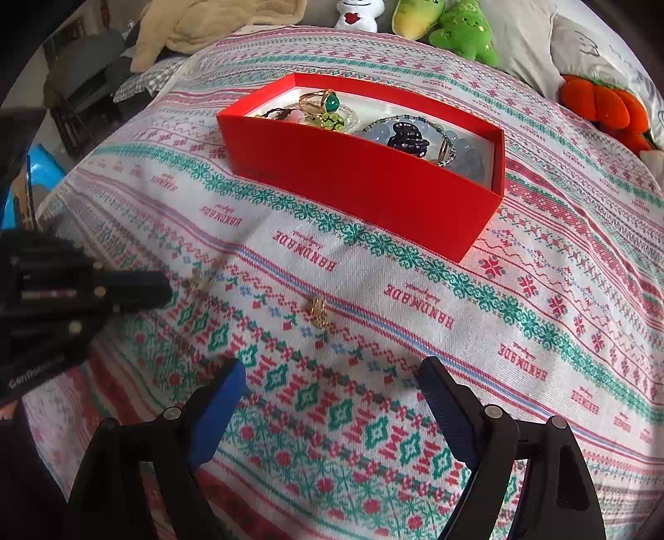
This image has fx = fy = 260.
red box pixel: (365, 187)
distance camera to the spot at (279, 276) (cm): 13.5
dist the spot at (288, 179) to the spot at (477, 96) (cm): 29.1
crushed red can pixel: Not in view.
